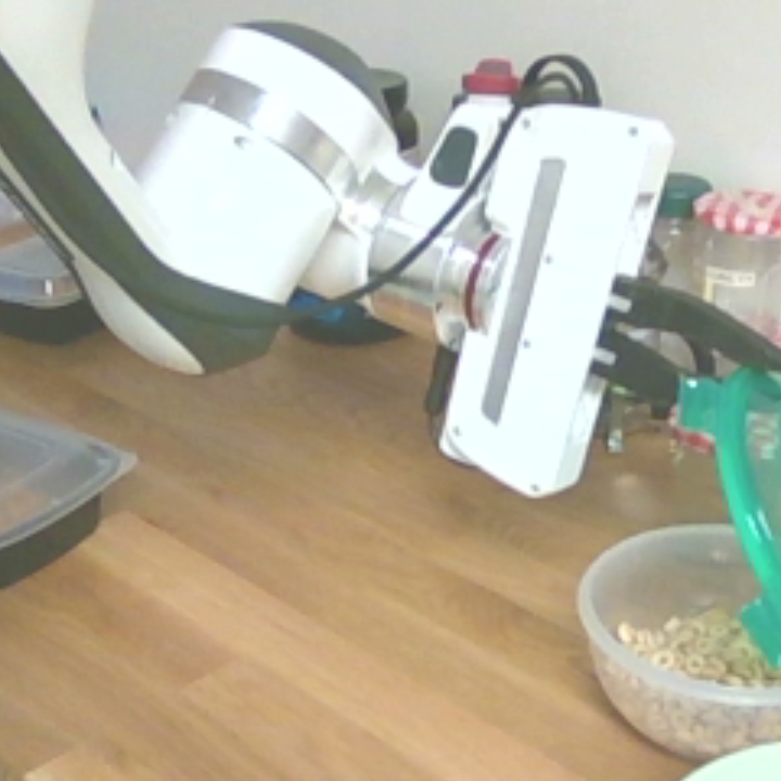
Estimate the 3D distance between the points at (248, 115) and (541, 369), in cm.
19.0
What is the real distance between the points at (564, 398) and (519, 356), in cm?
3.4
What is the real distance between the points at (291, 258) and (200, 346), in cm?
6.3
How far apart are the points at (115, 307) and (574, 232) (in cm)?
22.5
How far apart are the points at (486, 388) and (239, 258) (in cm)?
15.3
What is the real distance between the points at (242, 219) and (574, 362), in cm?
17.8
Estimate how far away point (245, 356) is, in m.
0.624
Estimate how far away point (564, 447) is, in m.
0.671
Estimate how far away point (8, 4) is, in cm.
44.8
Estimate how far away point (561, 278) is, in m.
0.640
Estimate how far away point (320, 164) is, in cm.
61.6
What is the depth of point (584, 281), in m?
0.634
